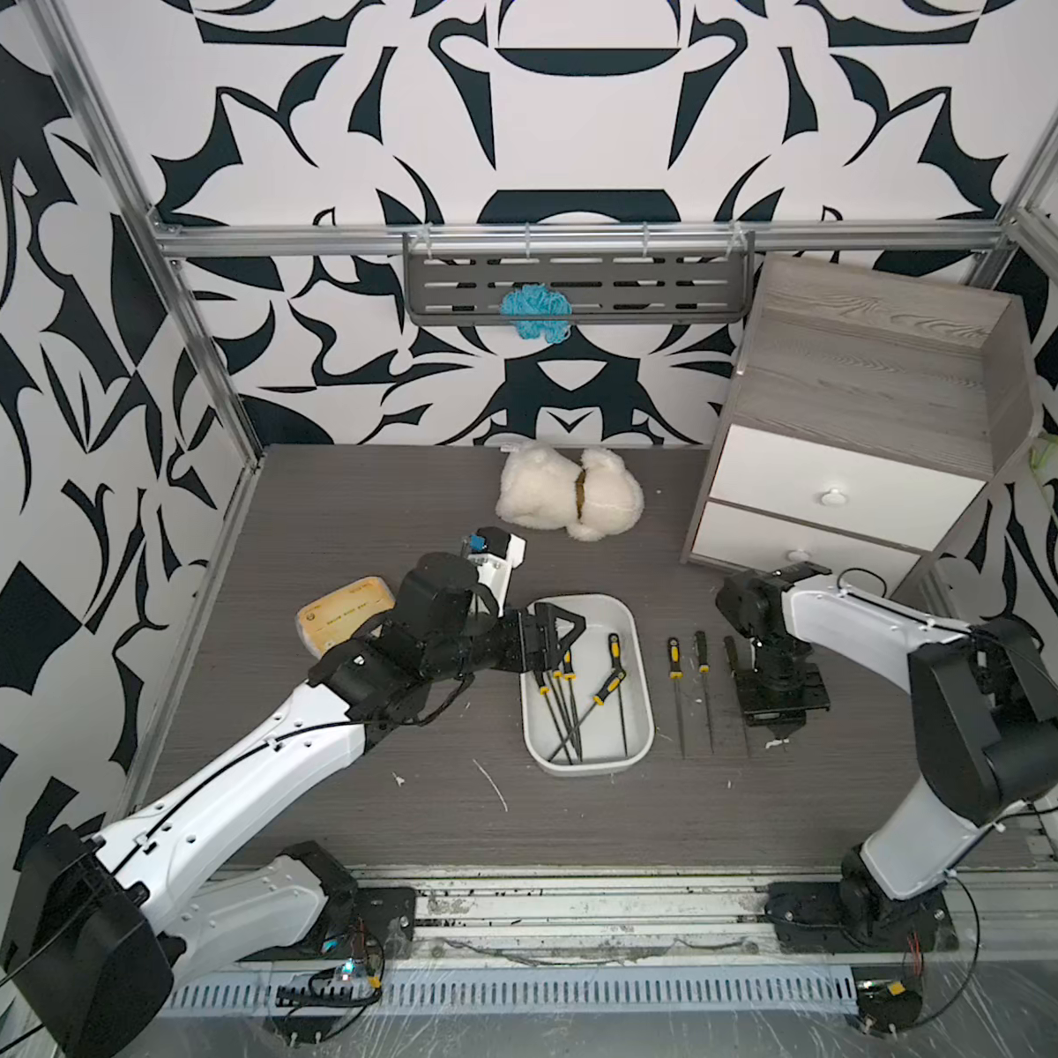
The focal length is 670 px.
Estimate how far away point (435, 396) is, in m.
1.175
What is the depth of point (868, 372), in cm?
88.6
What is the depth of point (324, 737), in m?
0.508
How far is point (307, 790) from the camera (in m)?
0.514
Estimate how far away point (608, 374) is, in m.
1.150
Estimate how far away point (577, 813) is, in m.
0.832
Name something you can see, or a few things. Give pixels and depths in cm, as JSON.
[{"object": "white perforated cable duct", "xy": [770, 985], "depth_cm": 71.9}, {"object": "white plush toy", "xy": [594, 497], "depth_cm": 105.0}, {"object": "teal crumpled cloth", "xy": [534, 310], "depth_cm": 92.5}]
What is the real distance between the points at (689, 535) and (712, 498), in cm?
10.2
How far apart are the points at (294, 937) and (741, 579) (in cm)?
59.3
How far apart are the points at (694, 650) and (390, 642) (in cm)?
51.8
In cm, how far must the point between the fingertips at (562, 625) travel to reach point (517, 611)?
11.3
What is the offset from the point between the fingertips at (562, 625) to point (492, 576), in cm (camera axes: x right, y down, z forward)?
-7.4, -6.1, -6.3
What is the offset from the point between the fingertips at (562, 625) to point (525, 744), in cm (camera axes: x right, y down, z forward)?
-4.4, 15.7, 6.6
